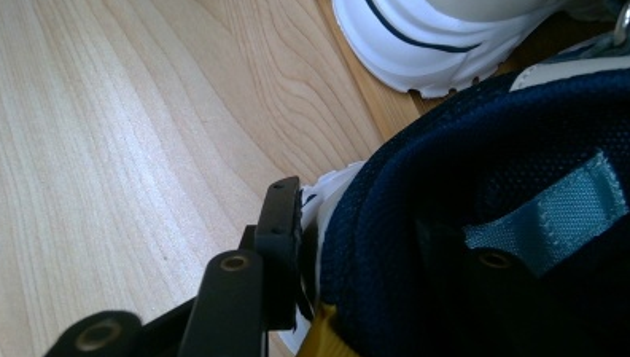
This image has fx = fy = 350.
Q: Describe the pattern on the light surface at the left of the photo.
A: Wood grain
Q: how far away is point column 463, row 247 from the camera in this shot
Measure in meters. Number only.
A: 0.073
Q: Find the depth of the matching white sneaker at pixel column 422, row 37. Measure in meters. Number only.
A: 0.134
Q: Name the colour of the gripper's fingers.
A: The gripper's fingers are black.
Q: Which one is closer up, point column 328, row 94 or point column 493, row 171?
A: point column 493, row 171
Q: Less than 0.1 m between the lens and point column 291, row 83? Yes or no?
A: no
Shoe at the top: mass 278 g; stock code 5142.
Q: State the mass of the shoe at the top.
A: 278 g
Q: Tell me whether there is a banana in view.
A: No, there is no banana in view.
